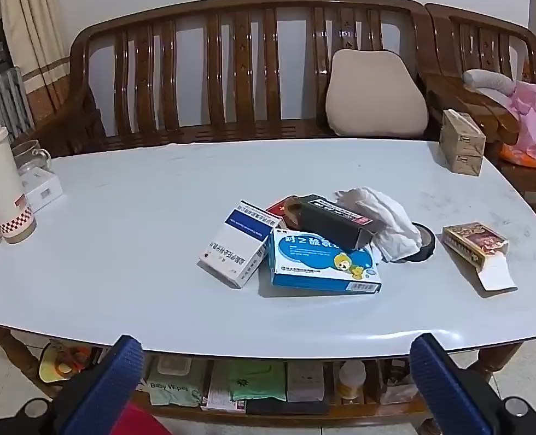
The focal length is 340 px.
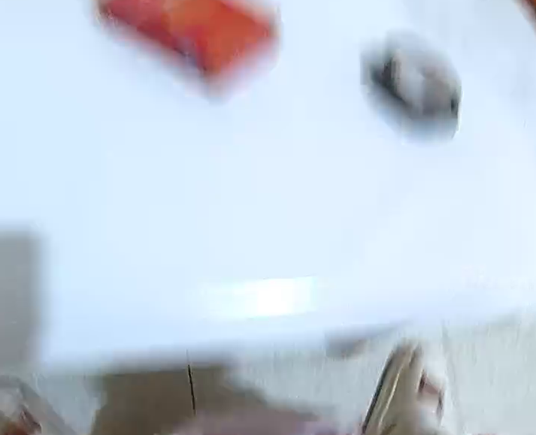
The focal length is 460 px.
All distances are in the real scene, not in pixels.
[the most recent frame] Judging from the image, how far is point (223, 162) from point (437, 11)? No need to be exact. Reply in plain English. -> The distance from point (223, 162) to point (437, 11) is 26 centimeters.
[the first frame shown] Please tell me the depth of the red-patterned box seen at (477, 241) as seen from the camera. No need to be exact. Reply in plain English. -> The camera is separated from the red-patterned box seen at (477, 241) by 33 centimeters.
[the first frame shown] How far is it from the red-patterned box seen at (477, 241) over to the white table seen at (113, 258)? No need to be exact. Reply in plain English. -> The distance from the red-patterned box seen at (477, 241) to the white table seen at (113, 258) is 45 centimeters.
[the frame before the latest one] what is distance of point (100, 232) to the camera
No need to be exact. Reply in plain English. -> From the lens, point (100, 232) is about 45 centimeters away.
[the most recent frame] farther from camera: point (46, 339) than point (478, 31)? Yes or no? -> no
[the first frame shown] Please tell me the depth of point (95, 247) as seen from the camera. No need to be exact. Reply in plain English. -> From the lens, point (95, 247) is about 42 centimeters away.
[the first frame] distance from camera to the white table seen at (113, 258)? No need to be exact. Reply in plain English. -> The distance from the camera to the white table seen at (113, 258) is 40 centimeters.
